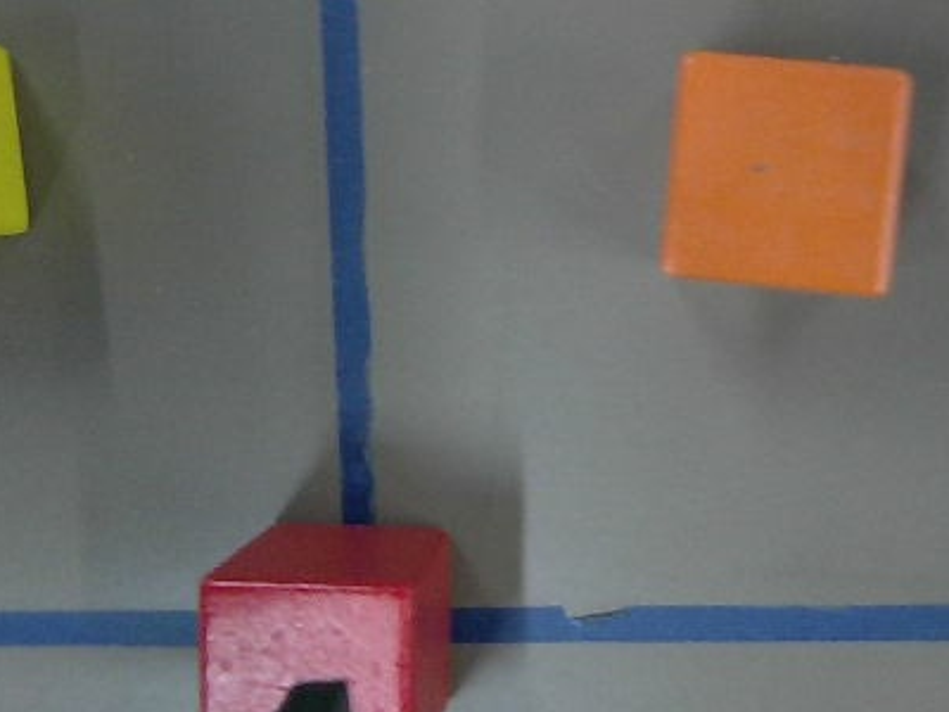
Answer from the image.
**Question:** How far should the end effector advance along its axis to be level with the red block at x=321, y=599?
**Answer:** 8.9 cm

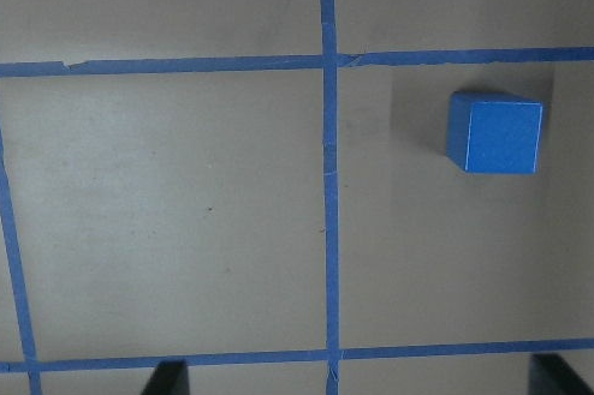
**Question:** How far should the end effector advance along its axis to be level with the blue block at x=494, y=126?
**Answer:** 21.8 cm

